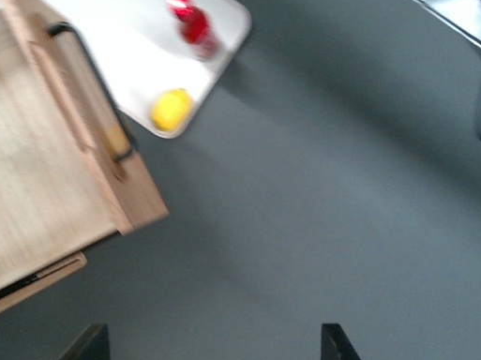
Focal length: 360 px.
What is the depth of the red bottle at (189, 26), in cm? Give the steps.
True size ~ 4.6 cm
Opposite edges: (180, 31), (206, 18)
Size in pixels = sqrt((206 - 180)**2 + (31 - 18)**2) = 29 px
Distance = focal length * true size / size in pixels = 360 * 4.6 / 29 = 57.1 cm
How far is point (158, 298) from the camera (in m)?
0.716
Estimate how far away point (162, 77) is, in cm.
65.5
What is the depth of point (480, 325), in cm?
66.9
